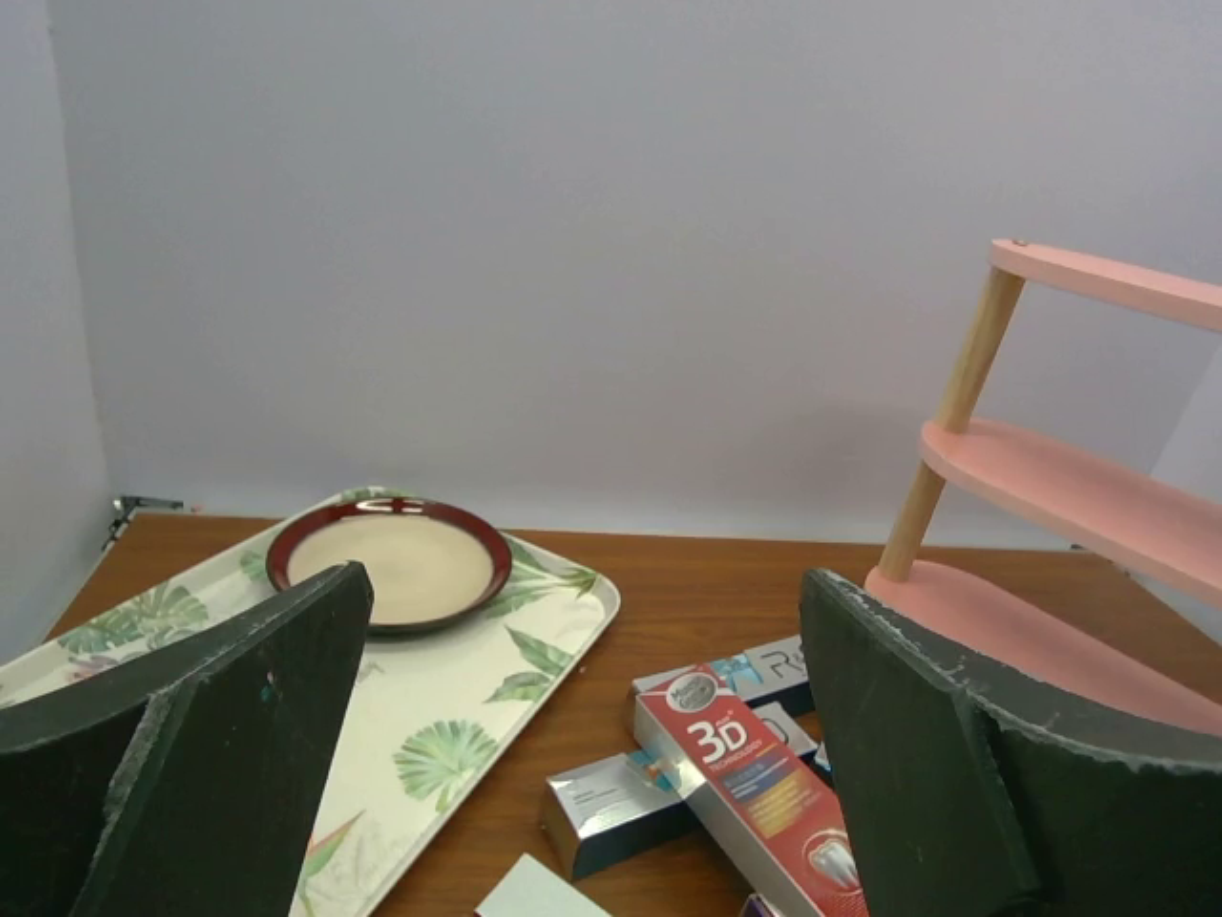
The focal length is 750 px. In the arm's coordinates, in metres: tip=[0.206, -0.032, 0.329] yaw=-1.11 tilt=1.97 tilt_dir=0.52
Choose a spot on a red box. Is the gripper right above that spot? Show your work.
Red box: at (760, 803)
Going straight down, the gripper lands: below the picture
Gap right in the picture: about 0.127 m
Gap up in the picture: about 0.164 m
Picture right, in the arm's axes = (cos(yaw), sin(yaw)) = (cos(-1.11), sin(-1.11)) = (0.445, -0.896)
Picture up, in the arm's axes = (-sin(yaw), cos(yaw)) = (0.896, 0.445)
Move = gap right * picture right + gap up * picture up = 0.127 * (0.445, -0.896) + 0.164 * (0.896, 0.445) = (0.203, -0.041) m
Goal = tip + move = (0.206, -0.032) + (0.203, -0.041) = (0.409, -0.073) m
Length of the move = sqrt(0.203^2 + (-0.041)^2) = 0.207 m
Lined up (within 0.02 m)? 0.207 >= 0.02, so no
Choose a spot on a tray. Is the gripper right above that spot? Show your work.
Tray: at (409, 763)
Going straight down, the gripper lands: below the picture
Gap right in the picture: about -0.078 m
Gap up in the picture: about 0.230 m
Picture right, in the arm's axes = (cos(yaw), sin(yaw)) = (cos(-1.11), sin(-1.11)) = (0.445, -0.896)
Picture up, in the arm's axes = (-sin(yaw), cos(yaw)) = (0.896, 0.445)
Move = gap right * picture right + gap up * picture up = -0.078 * (0.445, -0.896) + 0.230 * (0.896, 0.445) = (0.171, 0.172) m
Goal = tip + move = (0.206, -0.032) + (0.171, 0.172) = (0.377, 0.140) m
Length of the move = sqrt(0.171^2 + 0.172^2) = 0.243 m
Lined up (within 0.02 m)? 0.243 >= 0.02, so no
